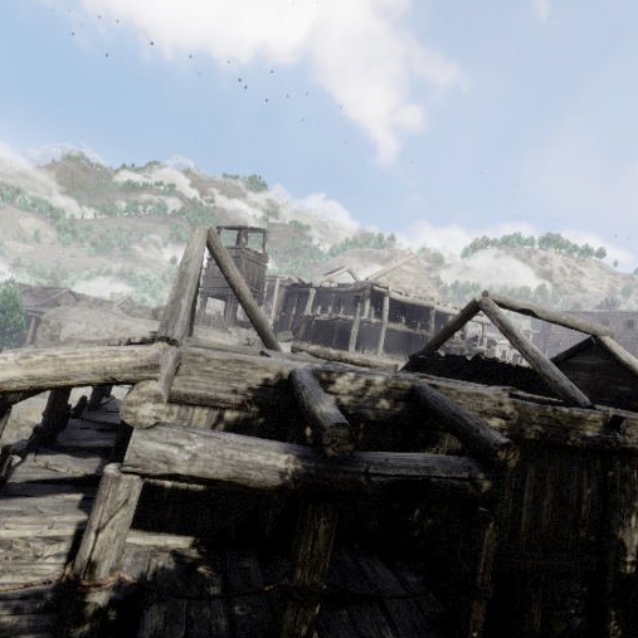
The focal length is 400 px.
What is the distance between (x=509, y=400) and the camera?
8058 millimetres

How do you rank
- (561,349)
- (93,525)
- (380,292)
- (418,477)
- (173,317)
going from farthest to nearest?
(561,349), (380,292), (173,317), (418,477), (93,525)

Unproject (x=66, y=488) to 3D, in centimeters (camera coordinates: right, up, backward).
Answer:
(-486, -327, -744)

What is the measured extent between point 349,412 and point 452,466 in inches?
87.1

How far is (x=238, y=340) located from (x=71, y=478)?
17.2 metres

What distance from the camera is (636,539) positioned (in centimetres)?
865

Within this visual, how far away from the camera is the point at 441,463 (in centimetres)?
504

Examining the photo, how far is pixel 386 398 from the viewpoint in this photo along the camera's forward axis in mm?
7218

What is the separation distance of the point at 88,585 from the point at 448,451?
6040 millimetres

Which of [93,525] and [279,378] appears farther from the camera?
[279,378]

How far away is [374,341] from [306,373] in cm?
2425

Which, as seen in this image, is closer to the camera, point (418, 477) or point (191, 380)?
point (418, 477)

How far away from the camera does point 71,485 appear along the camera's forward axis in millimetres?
7620

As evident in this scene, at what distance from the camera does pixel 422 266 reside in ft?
110

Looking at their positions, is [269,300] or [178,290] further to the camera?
[269,300]

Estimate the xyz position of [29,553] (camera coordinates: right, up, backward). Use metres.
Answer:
(-4.08, -3.31, -5.40)

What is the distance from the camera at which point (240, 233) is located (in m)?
35.3

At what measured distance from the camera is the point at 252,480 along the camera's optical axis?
14.1 feet

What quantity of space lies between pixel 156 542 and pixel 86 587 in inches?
92.8

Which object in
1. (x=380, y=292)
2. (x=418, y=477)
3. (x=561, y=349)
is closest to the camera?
(x=418, y=477)

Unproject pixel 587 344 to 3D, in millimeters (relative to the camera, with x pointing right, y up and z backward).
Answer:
(9640, -953, -14760)

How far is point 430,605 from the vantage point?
18.8ft

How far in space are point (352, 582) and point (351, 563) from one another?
1.88ft
